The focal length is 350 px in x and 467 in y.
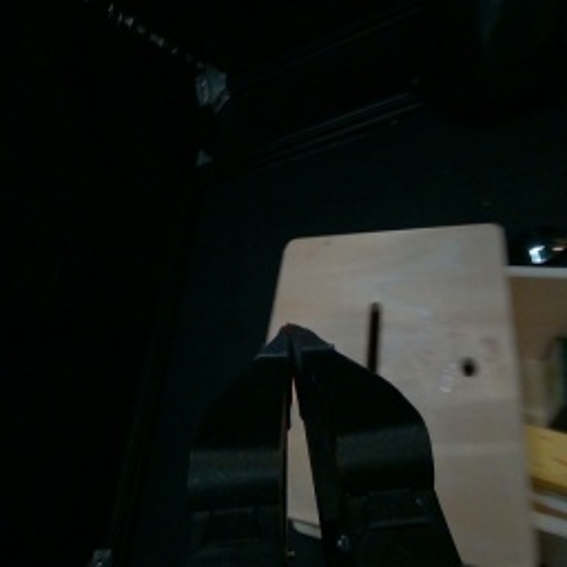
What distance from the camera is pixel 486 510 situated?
16.4cm

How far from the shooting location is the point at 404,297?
0.223m

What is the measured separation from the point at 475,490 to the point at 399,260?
0.111 m

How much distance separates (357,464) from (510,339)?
162 mm

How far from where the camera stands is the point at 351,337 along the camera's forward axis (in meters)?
0.226

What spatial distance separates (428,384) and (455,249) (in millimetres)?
71

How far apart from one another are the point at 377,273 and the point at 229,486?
0.612ft

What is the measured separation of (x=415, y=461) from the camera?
7.1 centimetres

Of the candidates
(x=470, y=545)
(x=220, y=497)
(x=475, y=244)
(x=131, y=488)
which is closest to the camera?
(x=220, y=497)

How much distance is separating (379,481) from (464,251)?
0.182 metres

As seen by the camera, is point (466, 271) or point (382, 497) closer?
point (382, 497)

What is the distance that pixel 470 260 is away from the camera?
21.6cm

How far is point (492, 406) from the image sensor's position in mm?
180

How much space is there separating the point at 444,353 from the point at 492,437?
41mm

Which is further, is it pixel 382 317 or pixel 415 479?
pixel 382 317

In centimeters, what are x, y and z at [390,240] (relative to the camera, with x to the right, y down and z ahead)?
(7.4, -2.4, 24.3)

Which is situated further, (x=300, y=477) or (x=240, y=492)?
(x=300, y=477)

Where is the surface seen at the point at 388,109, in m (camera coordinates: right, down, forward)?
(0.139, -0.177, 0.463)

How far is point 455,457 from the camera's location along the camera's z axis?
17.8cm

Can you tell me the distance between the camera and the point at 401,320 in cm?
21.7

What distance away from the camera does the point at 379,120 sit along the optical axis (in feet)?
1.527

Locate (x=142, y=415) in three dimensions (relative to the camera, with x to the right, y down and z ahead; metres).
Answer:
(-0.161, 0.110, 0.393)

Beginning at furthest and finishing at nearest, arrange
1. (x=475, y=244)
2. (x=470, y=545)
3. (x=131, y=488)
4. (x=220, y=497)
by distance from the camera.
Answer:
1. (x=131, y=488)
2. (x=475, y=244)
3. (x=470, y=545)
4. (x=220, y=497)
